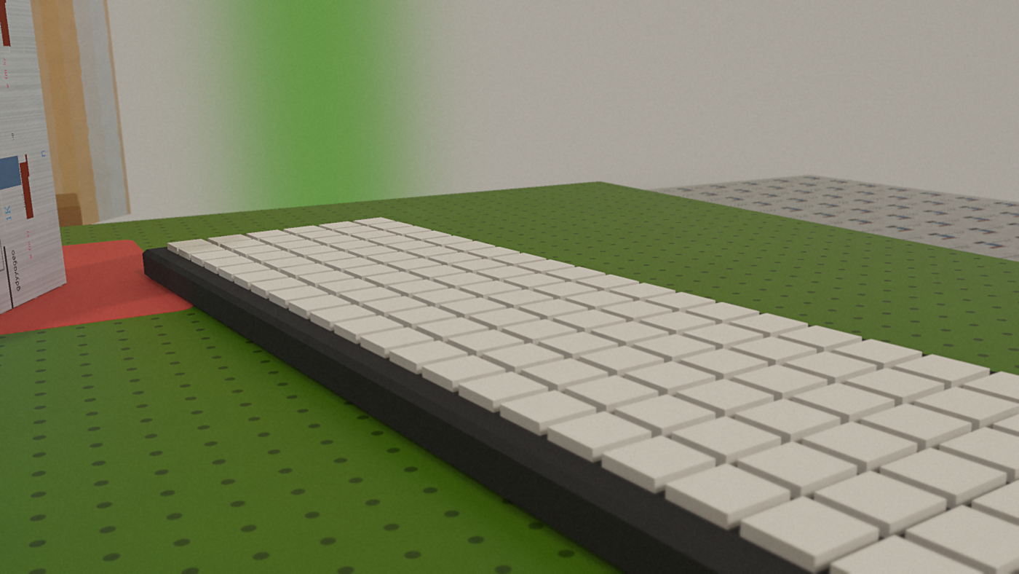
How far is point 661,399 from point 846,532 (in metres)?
0.072

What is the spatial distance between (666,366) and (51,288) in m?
0.312

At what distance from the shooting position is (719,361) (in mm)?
262

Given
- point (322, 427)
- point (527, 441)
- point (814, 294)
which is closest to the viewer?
point (527, 441)

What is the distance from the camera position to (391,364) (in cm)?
27.8

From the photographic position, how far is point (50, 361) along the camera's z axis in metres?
0.341

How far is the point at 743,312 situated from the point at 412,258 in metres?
0.154

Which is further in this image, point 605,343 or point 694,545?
point 605,343

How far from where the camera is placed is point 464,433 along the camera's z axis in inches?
9.08

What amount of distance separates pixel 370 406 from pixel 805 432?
118 millimetres

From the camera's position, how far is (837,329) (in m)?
0.352

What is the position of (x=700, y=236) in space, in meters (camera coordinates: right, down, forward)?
(0.104, -0.027, 0.542)

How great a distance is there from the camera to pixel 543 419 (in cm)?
22.3

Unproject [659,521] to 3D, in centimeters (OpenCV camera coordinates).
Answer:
(2.7, 4.2, 17.9)

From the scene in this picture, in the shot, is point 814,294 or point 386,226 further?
point 386,226

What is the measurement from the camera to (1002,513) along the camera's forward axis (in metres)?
0.172

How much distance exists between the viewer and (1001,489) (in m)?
0.181
